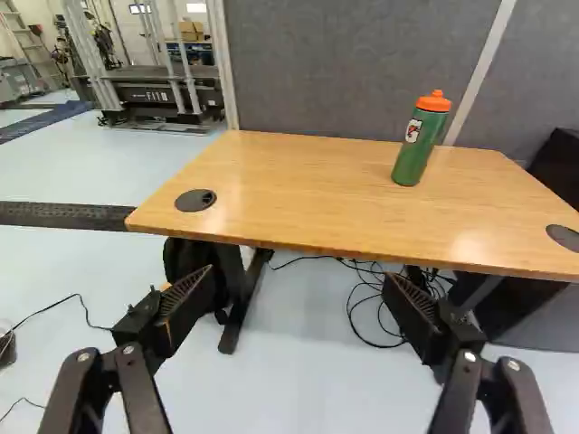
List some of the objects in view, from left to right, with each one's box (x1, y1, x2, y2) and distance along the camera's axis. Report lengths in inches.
1. black backpack: [163, 237, 232, 325], 33.1 in
2. gray partition panel: [225, 0, 499, 140], 28.6 in
3. green water bottle: [392, 90, 451, 186], 18.1 in

